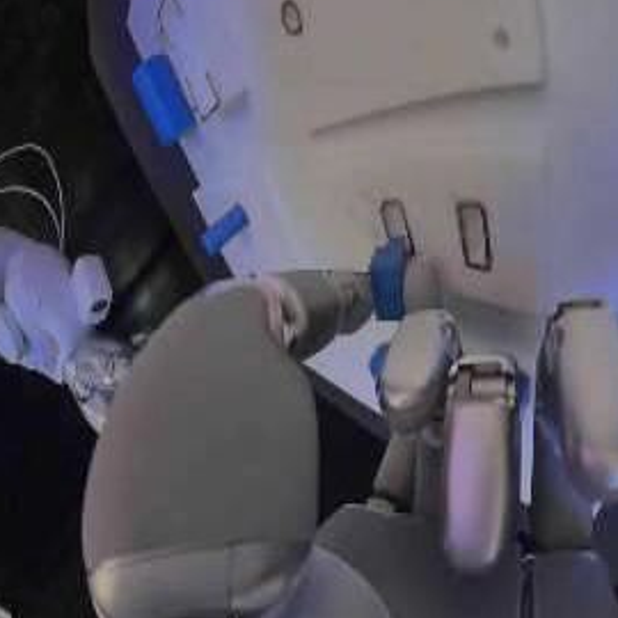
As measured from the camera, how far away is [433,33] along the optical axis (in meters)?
0.073

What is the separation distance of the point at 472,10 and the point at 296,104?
90mm

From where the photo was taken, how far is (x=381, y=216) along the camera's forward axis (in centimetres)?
13.9

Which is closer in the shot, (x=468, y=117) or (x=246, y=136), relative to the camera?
(x=468, y=117)

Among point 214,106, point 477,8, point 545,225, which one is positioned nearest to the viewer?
point 477,8

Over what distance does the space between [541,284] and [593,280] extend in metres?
0.019

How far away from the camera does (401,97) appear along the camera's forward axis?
0.094 metres

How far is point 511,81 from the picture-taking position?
0.065 metres

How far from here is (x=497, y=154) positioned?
0.082 meters

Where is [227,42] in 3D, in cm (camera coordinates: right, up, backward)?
(-4.9, 11.9, -15.2)

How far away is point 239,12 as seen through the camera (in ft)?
0.425

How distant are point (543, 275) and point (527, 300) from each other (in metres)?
0.012

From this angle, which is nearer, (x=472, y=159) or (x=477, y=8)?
(x=477, y=8)

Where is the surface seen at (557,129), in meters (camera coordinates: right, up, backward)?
(0.068, 0.043, -0.065)

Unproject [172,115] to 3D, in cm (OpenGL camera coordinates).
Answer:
(-11.4, 12.6, -23.0)

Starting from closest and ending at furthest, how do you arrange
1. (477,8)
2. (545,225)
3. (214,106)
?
(477,8) < (545,225) < (214,106)

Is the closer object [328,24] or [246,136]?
[328,24]

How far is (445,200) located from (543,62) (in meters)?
0.054

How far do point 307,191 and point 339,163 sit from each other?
1.42 inches

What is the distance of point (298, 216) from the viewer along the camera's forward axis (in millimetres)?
198

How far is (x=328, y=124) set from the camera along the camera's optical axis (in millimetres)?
130

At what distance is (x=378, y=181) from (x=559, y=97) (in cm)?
7.8

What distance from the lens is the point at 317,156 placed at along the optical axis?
155mm
